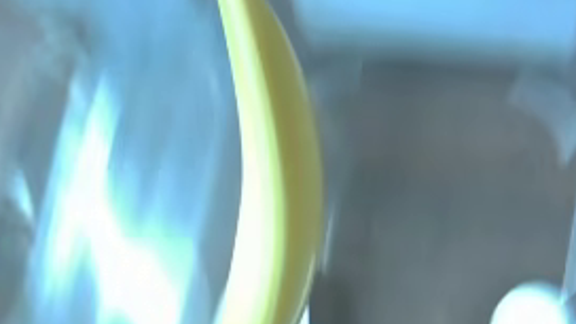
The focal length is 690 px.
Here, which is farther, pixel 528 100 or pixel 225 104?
pixel 225 104

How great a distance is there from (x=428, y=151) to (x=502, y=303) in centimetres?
5.9

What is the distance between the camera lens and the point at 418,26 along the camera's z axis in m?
0.26

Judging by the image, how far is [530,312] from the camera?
0.22 m

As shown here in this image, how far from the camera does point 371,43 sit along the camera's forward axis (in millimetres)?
267

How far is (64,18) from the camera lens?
322 mm

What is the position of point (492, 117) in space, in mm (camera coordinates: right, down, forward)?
(70, -15, 247)

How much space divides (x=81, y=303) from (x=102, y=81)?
9.9 centimetres

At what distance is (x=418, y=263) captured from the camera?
0.24 metres

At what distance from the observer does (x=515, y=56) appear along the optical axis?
0.818 ft

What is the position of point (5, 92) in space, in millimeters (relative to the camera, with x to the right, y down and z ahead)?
(-137, -34, 323)

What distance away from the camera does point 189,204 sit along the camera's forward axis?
275 millimetres

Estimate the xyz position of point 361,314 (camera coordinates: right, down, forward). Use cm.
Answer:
(2.5, 5.4, 24.3)

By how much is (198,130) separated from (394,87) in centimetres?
8.1

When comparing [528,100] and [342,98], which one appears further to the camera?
[342,98]

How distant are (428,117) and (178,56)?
0.11 meters

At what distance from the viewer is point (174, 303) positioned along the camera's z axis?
0.27 m

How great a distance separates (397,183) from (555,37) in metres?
0.07

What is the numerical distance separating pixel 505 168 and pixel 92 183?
167 mm

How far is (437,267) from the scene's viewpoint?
239mm
